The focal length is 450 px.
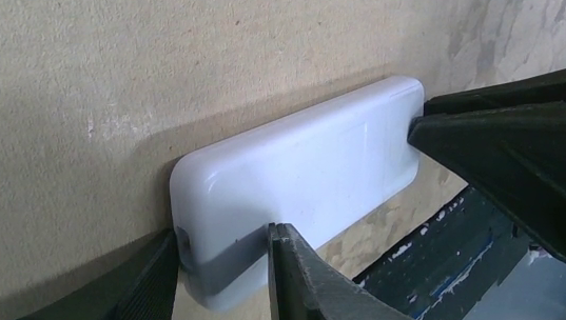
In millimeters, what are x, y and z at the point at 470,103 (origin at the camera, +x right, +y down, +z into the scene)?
(82, -25, 204)

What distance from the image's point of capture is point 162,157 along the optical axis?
139 mm

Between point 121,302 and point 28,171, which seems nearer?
point 121,302

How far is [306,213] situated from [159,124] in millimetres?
63

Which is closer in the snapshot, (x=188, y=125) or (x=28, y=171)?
(x=28, y=171)

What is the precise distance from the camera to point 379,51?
205 millimetres

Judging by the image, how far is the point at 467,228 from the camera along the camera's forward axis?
330 millimetres

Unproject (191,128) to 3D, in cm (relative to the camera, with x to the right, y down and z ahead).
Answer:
(-3.0, -1.0, 14.3)

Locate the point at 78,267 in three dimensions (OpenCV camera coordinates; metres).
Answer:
(-0.060, 0.031, 0.128)

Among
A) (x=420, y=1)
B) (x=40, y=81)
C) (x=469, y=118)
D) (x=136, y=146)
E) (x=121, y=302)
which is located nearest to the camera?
(x=121, y=302)

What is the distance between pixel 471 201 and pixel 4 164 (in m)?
0.299

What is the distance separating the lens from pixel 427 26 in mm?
229

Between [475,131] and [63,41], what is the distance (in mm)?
153

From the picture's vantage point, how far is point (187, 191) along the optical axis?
0.425 ft

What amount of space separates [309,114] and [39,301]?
10.4cm

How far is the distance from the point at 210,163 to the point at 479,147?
0.116 metres

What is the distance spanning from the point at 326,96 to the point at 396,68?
52mm

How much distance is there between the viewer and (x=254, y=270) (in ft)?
0.508

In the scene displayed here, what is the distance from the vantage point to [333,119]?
16.7cm

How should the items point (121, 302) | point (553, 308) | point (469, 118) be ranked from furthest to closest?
point (553, 308)
point (469, 118)
point (121, 302)

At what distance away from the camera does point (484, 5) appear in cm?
26.7

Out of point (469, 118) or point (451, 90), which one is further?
point (451, 90)

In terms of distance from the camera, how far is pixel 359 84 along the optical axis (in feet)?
0.661
